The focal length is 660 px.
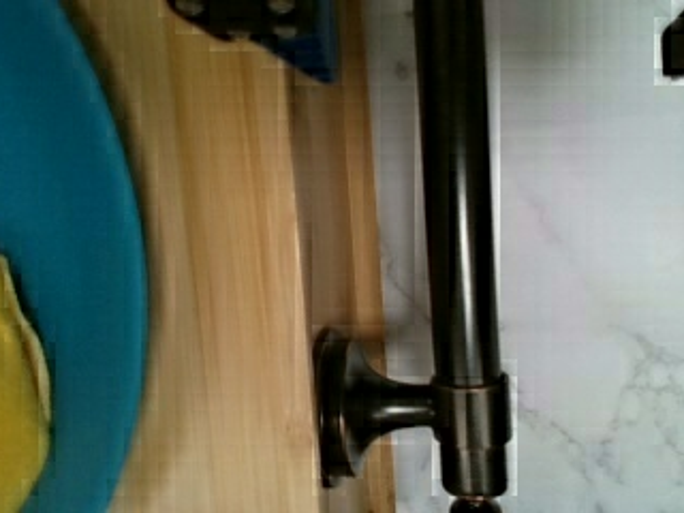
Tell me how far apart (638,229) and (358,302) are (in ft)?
0.397

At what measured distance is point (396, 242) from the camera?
0.967ft

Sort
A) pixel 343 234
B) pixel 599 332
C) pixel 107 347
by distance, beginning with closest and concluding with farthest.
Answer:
pixel 107 347 < pixel 343 234 < pixel 599 332

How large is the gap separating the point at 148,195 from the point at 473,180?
0.308 feet

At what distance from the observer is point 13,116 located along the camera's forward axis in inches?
6.73

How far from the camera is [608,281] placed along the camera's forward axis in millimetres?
277

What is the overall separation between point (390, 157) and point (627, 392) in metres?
0.144

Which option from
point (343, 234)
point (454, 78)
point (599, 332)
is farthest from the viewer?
point (599, 332)

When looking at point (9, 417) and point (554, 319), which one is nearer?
point (9, 417)

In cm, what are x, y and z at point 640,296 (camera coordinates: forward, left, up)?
(27.5, -12.6, -1.7)

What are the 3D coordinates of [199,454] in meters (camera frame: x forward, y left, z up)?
(0.182, 0.039, -0.054)

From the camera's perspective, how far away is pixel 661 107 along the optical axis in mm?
263

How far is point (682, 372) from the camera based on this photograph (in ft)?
0.902

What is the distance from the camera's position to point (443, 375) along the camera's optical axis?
8.18 inches

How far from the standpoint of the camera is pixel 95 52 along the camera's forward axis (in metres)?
0.173

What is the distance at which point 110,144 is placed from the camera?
0.510ft

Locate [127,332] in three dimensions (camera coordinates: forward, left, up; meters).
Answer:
(0.162, 0.052, -0.018)

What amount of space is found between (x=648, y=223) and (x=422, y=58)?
0.133 meters

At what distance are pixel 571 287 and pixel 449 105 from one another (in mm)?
122

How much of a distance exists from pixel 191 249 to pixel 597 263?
7.10 inches

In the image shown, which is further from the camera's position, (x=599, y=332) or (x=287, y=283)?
(x=599, y=332)

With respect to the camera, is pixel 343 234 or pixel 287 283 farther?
pixel 343 234

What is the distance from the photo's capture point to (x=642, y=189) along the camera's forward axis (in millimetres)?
269
